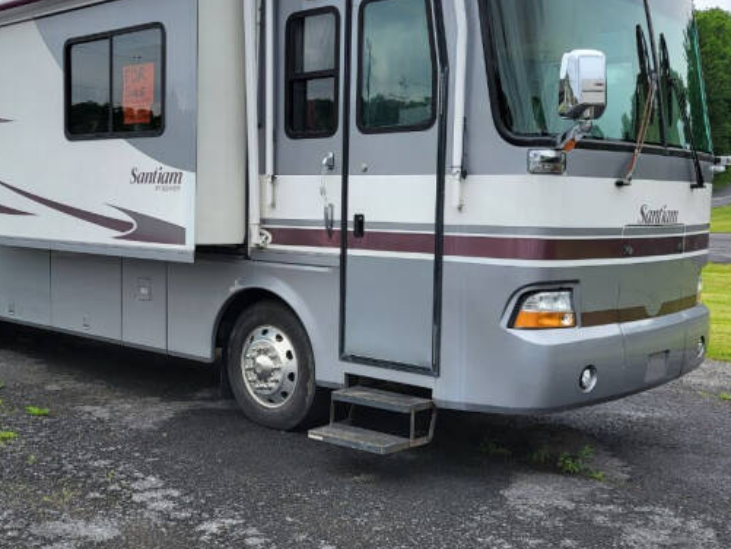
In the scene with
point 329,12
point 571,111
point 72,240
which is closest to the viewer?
point 571,111

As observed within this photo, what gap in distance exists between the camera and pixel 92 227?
22.9 feet

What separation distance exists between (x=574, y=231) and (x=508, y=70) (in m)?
0.92

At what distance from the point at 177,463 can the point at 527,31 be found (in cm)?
316

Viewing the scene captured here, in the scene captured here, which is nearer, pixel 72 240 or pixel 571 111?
pixel 571 111

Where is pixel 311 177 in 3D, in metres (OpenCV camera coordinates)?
(-0.34, -0.61, 6.04)

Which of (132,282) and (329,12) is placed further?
(132,282)

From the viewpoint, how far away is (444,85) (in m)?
5.33

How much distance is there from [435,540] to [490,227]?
1.68 m

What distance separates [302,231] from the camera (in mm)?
6082

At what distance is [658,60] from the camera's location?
5955 mm

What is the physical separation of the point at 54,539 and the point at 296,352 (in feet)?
7.24

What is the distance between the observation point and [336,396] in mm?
5724

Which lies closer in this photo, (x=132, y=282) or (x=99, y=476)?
(x=99, y=476)

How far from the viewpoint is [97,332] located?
25.0ft

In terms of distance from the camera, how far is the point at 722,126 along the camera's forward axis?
2581 inches

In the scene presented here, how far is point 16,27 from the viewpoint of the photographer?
7.73 m

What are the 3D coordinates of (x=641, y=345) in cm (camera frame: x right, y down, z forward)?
(159, 41, 566)

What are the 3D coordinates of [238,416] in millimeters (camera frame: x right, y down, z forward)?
(-911, 1021, 6771)

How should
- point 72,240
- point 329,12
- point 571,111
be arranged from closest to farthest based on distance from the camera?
1. point 571,111
2. point 329,12
3. point 72,240

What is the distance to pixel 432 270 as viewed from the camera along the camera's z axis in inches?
213

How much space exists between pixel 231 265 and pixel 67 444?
1617 mm

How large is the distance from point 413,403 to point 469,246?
937 mm
